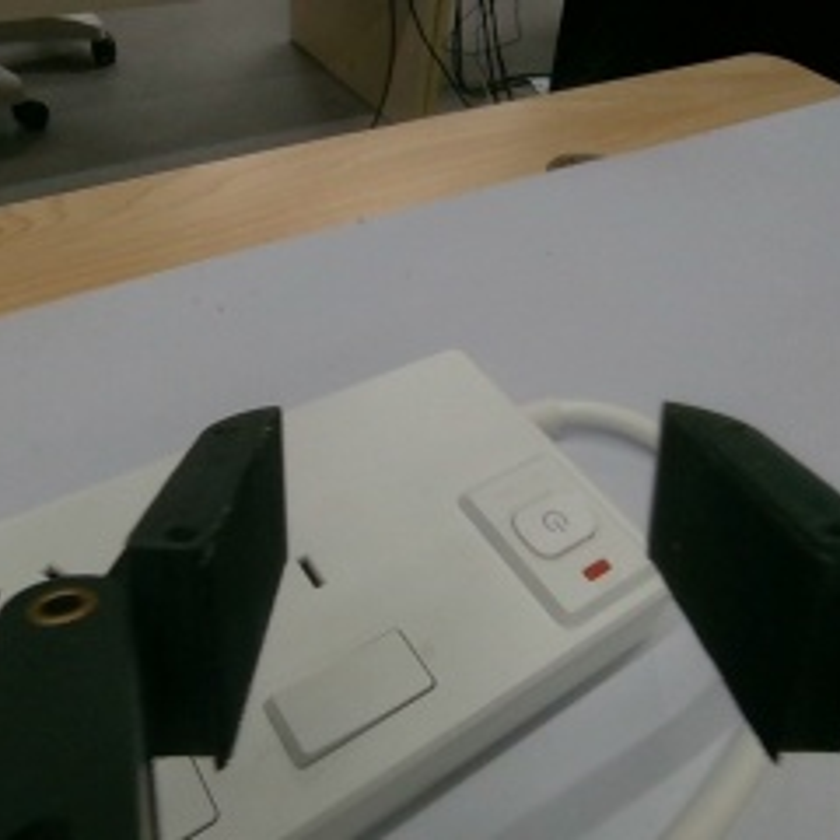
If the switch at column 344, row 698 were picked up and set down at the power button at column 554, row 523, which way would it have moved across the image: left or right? right
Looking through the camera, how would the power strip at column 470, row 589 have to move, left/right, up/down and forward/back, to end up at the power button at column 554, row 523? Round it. right 2 cm / up 1 cm / forward 1 cm
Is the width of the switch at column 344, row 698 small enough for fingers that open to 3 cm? yes
